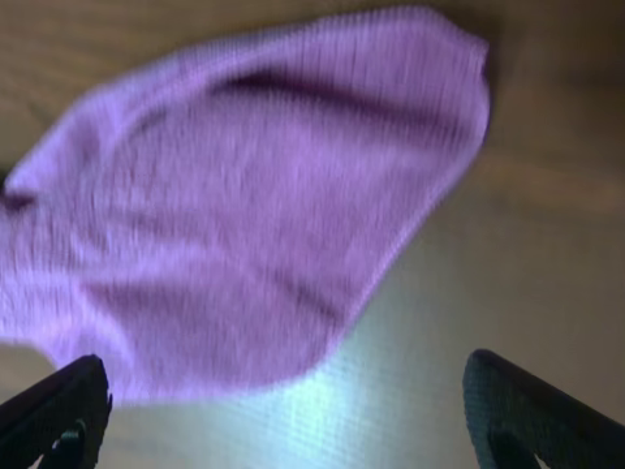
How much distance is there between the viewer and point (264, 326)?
0.671ft

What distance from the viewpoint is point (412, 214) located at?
18.3 centimetres

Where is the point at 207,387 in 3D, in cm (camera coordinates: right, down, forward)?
(-5.5, 8.0, 21.8)

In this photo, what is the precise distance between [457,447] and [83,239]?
20.8 cm

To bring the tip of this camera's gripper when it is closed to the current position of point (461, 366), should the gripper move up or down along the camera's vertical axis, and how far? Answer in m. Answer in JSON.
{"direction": "down", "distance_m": 0.023}

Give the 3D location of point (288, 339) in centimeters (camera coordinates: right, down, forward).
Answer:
(-1.2, 5.1, 20.4)

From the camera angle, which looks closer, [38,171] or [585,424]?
[585,424]

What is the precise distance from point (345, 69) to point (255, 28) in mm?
48

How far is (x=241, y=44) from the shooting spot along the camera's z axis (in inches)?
7.48

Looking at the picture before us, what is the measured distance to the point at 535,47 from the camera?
16.0cm

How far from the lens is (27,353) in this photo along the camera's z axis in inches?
10.93

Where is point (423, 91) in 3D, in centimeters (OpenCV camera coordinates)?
(4.4, -5.7, 17.4)

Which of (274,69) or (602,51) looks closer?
(602,51)

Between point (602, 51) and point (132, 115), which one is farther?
point (132, 115)

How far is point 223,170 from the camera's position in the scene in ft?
0.623

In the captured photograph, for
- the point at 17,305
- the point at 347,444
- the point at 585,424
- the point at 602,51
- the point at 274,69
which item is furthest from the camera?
the point at 17,305

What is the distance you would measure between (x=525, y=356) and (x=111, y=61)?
0.245m

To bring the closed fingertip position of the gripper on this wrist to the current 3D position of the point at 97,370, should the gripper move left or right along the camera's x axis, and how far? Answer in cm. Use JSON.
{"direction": "left", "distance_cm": 3.9}

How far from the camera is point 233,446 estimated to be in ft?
0.766

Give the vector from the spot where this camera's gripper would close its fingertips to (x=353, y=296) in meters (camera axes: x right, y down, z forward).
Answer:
(0.027, -0.006, 0.103)

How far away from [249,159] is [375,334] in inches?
3.86

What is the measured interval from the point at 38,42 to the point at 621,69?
0.283m

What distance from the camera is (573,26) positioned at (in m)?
0.156

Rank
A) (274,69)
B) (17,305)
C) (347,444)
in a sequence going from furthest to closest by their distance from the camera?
(17,305) → (347,444) → (274,69)

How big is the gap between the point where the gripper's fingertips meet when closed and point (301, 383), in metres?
0.126

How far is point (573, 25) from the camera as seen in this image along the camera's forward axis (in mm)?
155

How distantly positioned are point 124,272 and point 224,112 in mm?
100
